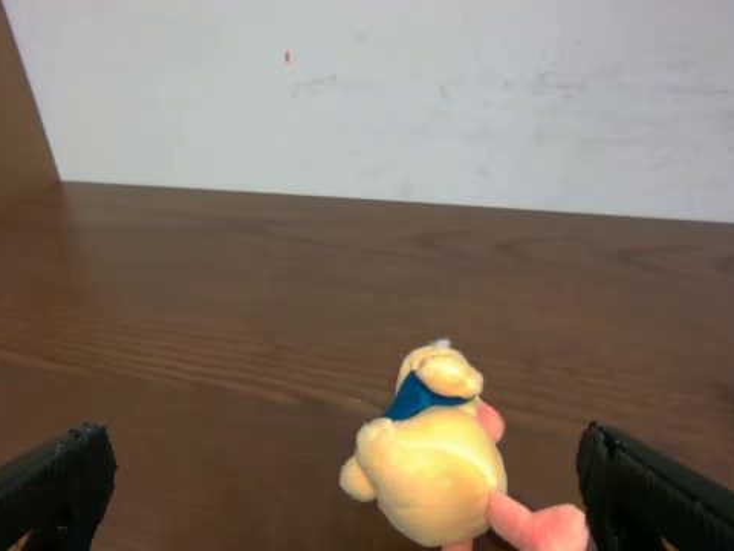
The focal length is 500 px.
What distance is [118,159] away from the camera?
634 mm

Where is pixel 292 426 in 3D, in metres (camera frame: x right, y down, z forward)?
(-0.048, 0.096, 0.315)

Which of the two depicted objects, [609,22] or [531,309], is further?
[609,22]

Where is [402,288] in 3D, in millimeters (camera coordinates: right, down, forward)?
(32, 12, 452)

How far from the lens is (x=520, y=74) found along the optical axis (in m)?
0.515

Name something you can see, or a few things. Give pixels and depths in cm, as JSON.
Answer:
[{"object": "white wall", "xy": [459, 92], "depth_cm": 53.2}]

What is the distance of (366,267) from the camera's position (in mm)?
483

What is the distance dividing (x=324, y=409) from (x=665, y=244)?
16.05 inches

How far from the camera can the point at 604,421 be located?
0.325 meters

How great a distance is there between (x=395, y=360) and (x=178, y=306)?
195 millimetres

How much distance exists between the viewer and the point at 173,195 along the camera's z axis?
635mm

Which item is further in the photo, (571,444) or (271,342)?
(271,342)

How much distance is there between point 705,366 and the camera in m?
0.371

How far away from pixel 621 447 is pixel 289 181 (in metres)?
0.570

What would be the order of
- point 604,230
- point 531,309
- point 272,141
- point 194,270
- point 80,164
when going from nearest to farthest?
point 531,309 < point 194,270 < point 604,230 < point 272,141 < point 80,164

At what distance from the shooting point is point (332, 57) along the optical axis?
533mm

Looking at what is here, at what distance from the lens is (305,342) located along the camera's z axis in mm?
387

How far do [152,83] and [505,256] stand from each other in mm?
450
